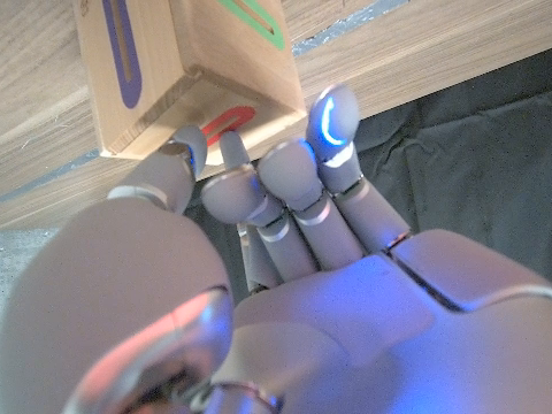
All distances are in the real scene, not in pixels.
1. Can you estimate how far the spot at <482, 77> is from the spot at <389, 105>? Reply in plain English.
It comes to 0.16 meters.
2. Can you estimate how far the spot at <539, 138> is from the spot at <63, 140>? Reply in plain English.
It comes to 0.69 meters.
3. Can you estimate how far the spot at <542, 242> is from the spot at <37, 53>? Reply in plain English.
It comes to 0.68 meters.
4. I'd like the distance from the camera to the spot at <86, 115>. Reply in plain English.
The depth is 0.26 meters.
